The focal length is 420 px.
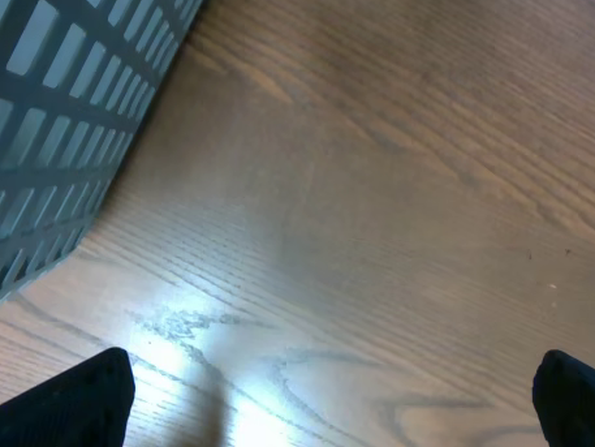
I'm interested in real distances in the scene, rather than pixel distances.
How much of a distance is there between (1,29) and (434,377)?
0.39m

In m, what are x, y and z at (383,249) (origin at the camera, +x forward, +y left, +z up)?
(0.375, -0.078, -0.023)

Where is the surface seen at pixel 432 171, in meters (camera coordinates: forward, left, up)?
(0.370, -0.121, 0.047)

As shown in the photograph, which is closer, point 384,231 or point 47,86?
point 47,86

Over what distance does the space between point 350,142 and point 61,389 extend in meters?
0.32

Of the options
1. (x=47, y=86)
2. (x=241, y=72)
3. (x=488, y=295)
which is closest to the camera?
(x=47, y=86)

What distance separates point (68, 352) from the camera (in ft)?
1.23

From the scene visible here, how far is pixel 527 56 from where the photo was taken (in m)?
0.36

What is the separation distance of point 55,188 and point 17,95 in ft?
0.28

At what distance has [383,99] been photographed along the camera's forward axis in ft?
1.19

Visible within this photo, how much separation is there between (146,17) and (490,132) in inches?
11.48

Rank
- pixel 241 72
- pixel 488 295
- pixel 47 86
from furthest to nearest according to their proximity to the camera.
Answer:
pixel 488 295 > pixel 241 72 > pixel 47 86

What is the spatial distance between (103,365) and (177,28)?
25.3 centimetres

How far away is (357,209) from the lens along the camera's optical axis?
0.37m

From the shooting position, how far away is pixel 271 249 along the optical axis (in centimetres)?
37.2

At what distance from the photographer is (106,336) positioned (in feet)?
1.23

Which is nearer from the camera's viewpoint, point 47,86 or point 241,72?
point 47,86

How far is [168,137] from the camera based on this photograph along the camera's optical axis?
1.180 feet

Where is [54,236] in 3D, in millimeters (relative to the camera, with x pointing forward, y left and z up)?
(274, 151, -8)

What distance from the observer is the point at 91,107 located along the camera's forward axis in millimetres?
221

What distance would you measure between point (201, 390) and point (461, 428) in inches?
9.78

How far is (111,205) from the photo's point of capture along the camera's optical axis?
1.189 ft

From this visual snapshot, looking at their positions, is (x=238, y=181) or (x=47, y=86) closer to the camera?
(x=47, y=86)
